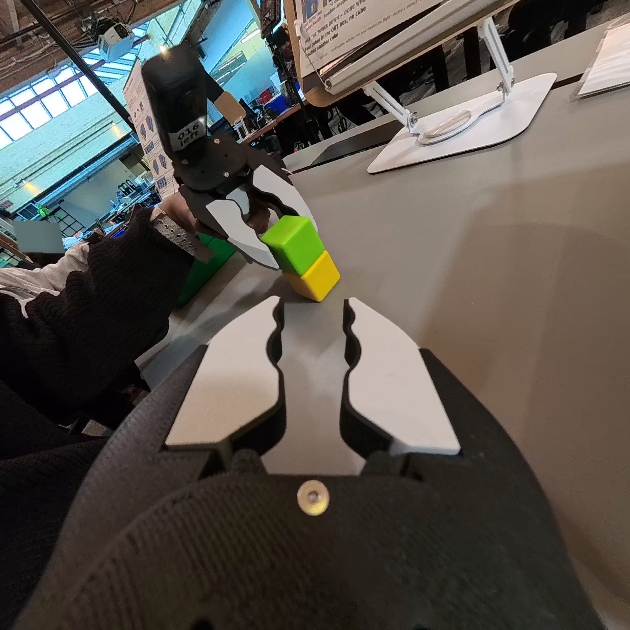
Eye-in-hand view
Q: Measure the spot at pixel [567, 479] to the spot at pixel [200, 325], straight line.
(a) 671 millimetres
(b) 417 millimetres
A: b
Q: How far does the spot at pixel [567, 479] lie from the point of view of this shot?
(a) 215 millimetres
(b) 119 millimetres
A: b
Q: How much distance separates the camera from the spot at pixel [560, 14]?
(a) 2312 millimetres
(b) 425 millimetres
(c) 747 millimetres
(d) 1314 millimetres
A: d
Q: Compute the depth of the spot at pixel [200, 325] in camera coordinates.
(a) 89 millimetres
(b) 191 millimetres
(c) 411 millimetres
(d) 884 millimetres
A: c
